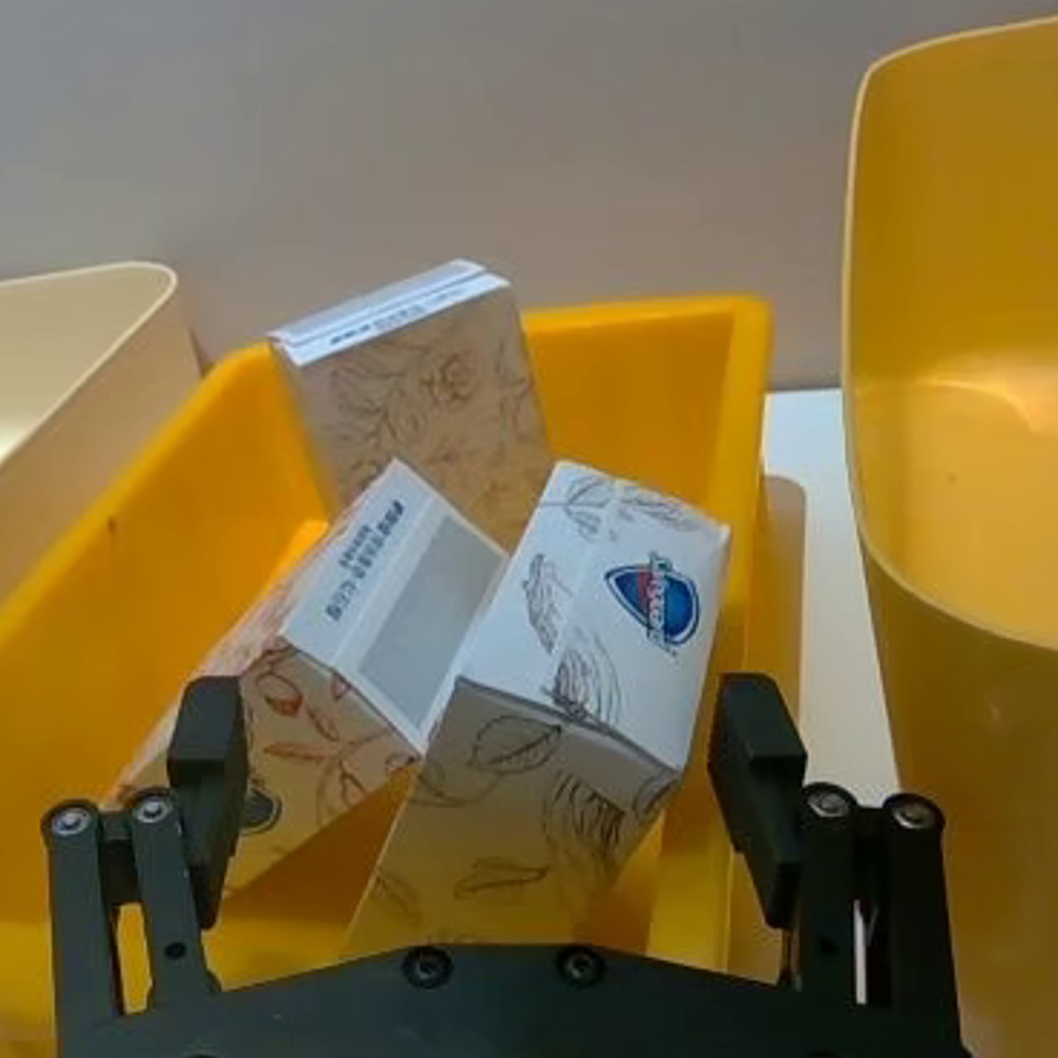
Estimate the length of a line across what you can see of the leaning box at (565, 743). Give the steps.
Actual size ≈ 3.3 cm
Endpoints: (450, 698), (675, 786)
Size in pixels = √((675 - 450)² + (786 - 698)²) = 242 px
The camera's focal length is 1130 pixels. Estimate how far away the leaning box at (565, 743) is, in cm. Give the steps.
Depth = focal length × actual size / size in pixels = 1130 × 3.3 / 242 = 15.4 cm
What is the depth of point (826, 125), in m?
0.37
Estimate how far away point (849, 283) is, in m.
0.21
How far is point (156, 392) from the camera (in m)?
0.42
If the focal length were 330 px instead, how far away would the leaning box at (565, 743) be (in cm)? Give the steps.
Depth = focal length × actual size / size in pixels = 330 × 3.3 / 242 = 4.5 cm
